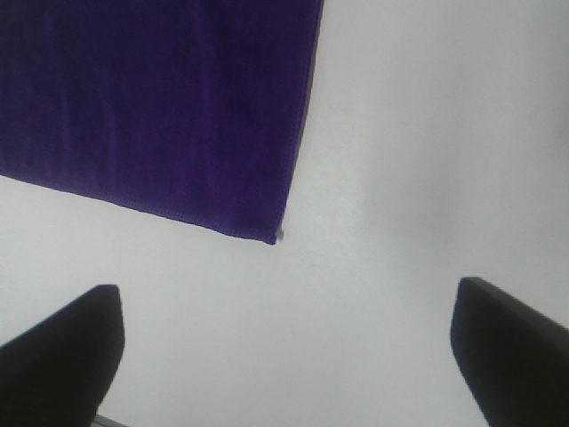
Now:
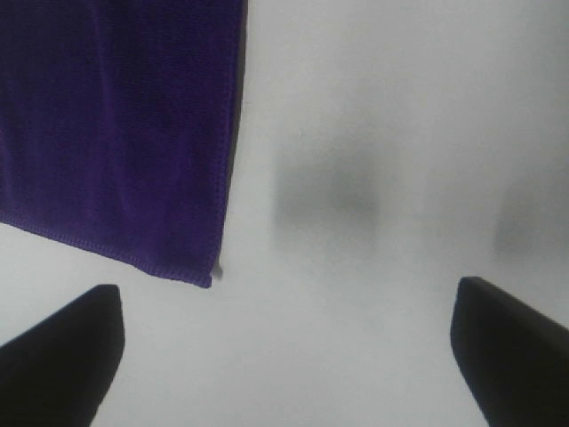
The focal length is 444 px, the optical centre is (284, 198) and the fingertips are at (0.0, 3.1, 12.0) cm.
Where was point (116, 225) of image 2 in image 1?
[201, 199]
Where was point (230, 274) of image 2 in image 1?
[290, 235]
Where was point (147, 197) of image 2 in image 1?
[229, 177]
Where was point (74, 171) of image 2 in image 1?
[170, 158]
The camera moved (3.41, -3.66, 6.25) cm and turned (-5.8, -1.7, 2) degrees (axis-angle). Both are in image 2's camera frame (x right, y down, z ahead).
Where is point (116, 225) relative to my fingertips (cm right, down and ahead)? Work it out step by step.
In image 1: (201, 199)
Lens distortion: small
Corrected for the turn = (201, 199) rotated by (5.8, 1.7, -2) degrees = (214, 157)
Disparity in x = 214 - 116 = 98 px
Pixels from centre = 214 - 284 = -70 px
Depth = (focal length * move right - pixels from centre * move ahead) / disparity = (444 * 3.41 - (-70) * 6.25) / 98 = (1514.04 - (-437.5)) / 98 = 1951.54 / 98 = 19.9 cm
Right of the camera = (x - centre x) * depth / focal length = (116 - 284) * 19.9 / 444 = -7.5 cm
Down from the camera = (y - centre y) * depth / focal length = (225 - 198) * 19.9 / 444 = 1.2 cm
Offset = (right, down, depth) - fingertips = (-7.5, 1.2, 19.9) - (0.0, 3.1, 12.0) = (-7.5, -1.9, 7.9) cm
Would the fingertips close on that exact spot? no
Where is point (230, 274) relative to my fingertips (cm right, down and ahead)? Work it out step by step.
In image 1: (290, 235)
Lens distortion: small
Corrected for the turn = (290, 235) rotated by (5.8, 1.7, -2) degrees = (304, 190)
Disparity in y = 190 - 274 = -84 px
Pixels from centre = 190 - 198 = -8 px
Depth = (focal length * move down - pixels from centre * move ahead) / disparity = (444 * (-3.66) - (-8) * 6.25) / (-84) = (-1625.04 - (-50)) / (-84) = -1575.04 / (-84) = 18.8 cm
Right of the camera = (x - centre x) * depth / focal length = (230 - 284) * 18.8 / 444 = -2.3 cm
Down from the camera = (y - centre y) * depth / focal length = (274 - 198) * 18.8 / 444 = 3.2 cm
Offset = (right, down, depth) - fingertips = (-2.3, 3.2, 18.8) - (0.0, 3.1, 12.0) = (-2.3, 0.1, 6.8) cm
Would the fingertips close on that exact spot? no
